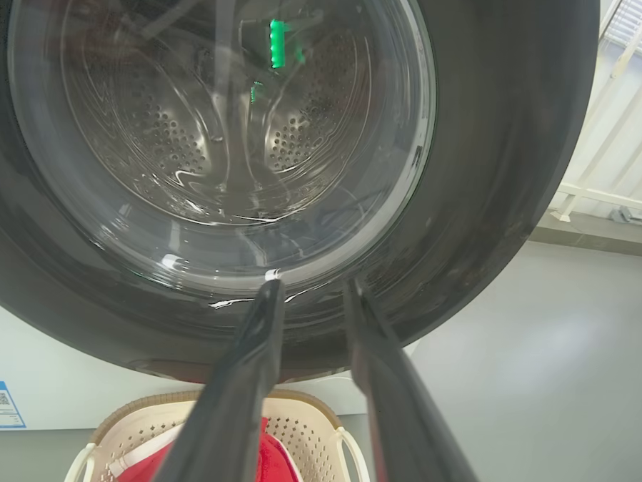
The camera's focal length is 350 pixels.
* **the point at (x=291, y=431) range from camera (centimetres):** 48
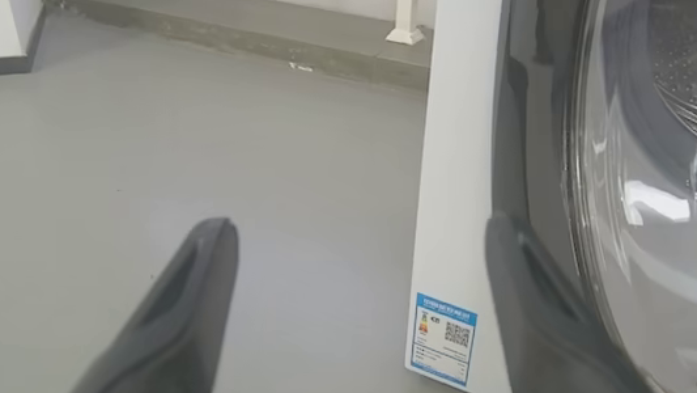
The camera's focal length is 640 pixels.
* **the point at (x=135, y=131) range from camera (centimetres):** 133
